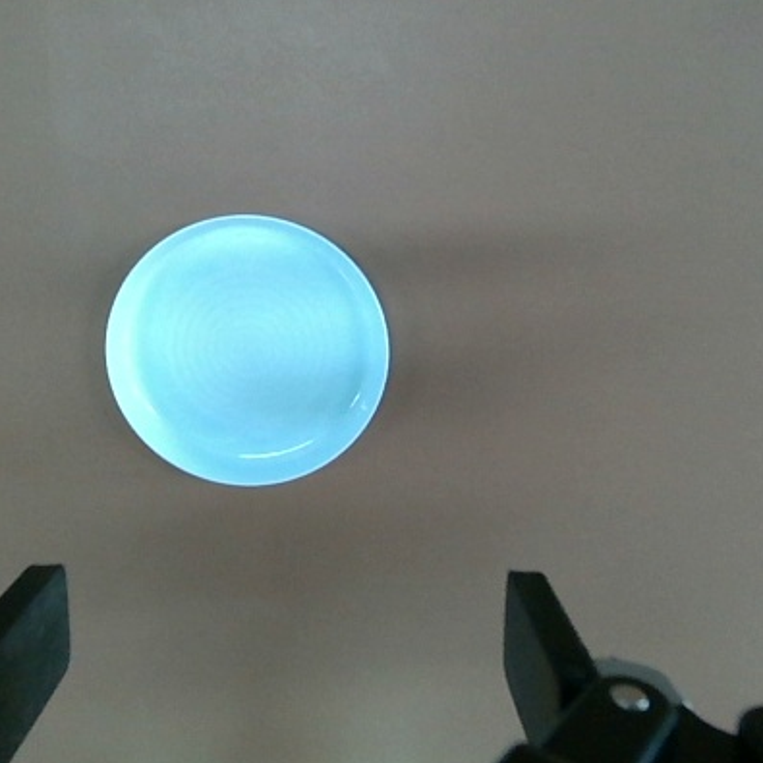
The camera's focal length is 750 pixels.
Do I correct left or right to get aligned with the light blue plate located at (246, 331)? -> left
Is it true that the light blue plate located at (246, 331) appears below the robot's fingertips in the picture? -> no
